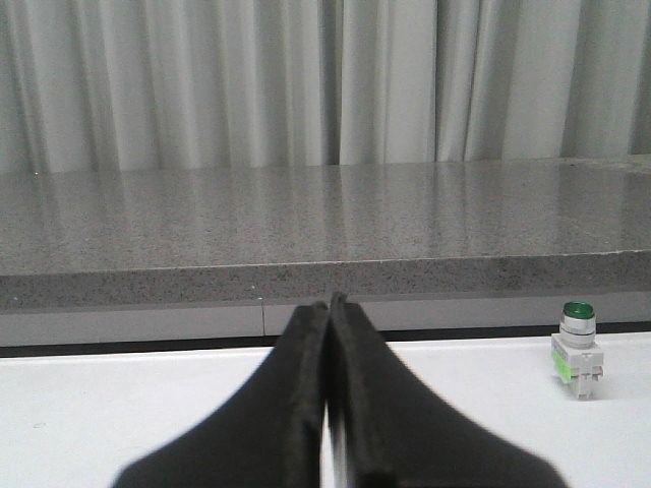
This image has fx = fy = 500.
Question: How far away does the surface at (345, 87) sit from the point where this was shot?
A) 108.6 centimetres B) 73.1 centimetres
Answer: A) 108.6 centimetres

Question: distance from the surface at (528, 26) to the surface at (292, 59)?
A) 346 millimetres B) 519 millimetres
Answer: B) 519 millimetres

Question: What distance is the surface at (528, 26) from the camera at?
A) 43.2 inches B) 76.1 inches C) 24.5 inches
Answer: A) 43.2 inches

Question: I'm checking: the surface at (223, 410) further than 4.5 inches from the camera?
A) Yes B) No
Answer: B) No

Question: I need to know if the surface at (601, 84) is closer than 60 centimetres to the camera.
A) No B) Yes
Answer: A) No

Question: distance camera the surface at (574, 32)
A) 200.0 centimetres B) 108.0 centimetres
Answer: B) 108.0 centimetres

